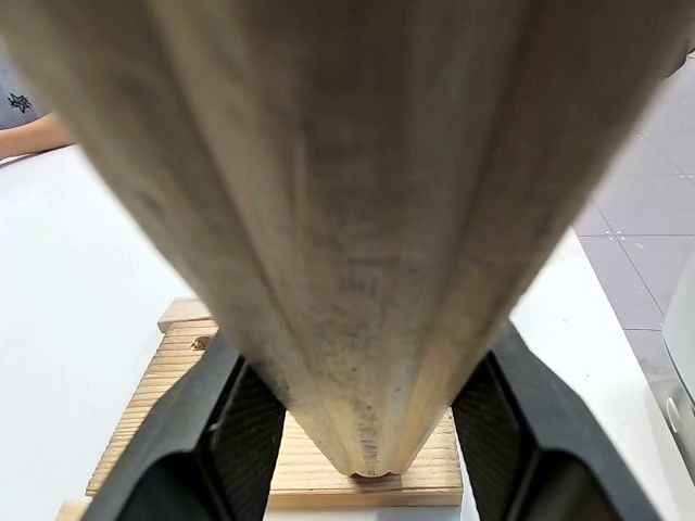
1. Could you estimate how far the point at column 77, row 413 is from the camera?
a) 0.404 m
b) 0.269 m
b
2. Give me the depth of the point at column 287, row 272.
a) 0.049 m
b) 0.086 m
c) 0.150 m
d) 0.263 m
a
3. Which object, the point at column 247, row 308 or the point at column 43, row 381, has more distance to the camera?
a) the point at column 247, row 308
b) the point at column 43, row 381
b
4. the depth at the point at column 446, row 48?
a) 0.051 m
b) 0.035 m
b
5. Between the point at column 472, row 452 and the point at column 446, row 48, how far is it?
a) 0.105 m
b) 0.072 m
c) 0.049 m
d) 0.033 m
b
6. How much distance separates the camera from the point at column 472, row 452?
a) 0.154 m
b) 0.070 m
b
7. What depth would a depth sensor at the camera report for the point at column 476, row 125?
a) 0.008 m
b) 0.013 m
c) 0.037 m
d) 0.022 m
c
